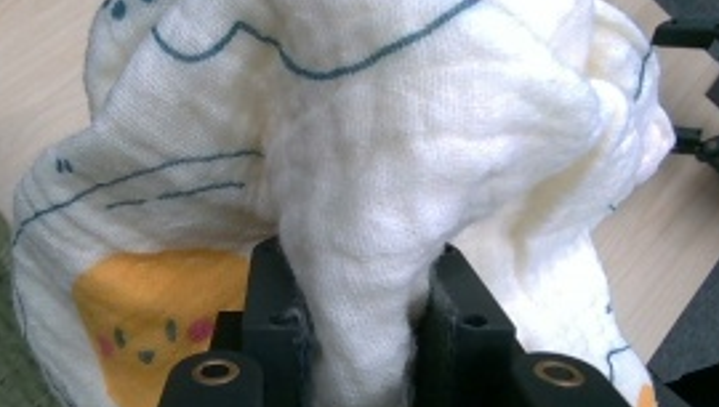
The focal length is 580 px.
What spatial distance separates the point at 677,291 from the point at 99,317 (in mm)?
476

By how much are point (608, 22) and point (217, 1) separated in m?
0.078

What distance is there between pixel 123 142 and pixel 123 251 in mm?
27

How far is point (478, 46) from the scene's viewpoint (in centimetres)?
7.7

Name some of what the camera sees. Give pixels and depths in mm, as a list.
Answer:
- cloth [363, 176]: 79 mm

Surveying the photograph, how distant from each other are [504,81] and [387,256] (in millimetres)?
28

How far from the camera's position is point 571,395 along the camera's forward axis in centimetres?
6.9

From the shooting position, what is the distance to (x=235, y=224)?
10.4cm

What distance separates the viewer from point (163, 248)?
110 mm

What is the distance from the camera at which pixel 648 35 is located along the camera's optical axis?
55.0cm

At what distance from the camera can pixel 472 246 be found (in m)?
0.105

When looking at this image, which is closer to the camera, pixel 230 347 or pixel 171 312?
pixel 230 347

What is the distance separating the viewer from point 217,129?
0.091 metres

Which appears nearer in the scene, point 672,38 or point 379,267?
point 379,267

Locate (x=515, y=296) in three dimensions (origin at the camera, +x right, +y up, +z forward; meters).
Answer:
(0.029, -0.018, 0.112)

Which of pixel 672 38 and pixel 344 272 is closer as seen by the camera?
pixel 344 272

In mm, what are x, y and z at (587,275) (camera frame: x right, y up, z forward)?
(45, -15, 120)

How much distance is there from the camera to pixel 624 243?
1.550 ft
